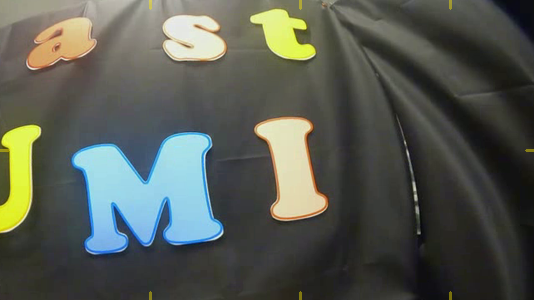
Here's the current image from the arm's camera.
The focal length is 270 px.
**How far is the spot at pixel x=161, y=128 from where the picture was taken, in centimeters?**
60.8

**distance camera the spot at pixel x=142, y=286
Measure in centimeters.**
48.8

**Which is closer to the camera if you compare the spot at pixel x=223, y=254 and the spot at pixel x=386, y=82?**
spot at pixel x=223, y=254

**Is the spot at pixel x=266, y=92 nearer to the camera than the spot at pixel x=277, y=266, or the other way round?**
spot at pixel x=277, y=266

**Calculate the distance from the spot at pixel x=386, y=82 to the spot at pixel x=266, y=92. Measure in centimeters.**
45.9

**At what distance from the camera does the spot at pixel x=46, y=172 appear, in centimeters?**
47.7

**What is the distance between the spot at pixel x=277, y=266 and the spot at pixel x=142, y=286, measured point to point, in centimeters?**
34.6

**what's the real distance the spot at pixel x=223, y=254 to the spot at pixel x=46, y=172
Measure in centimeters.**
50.0

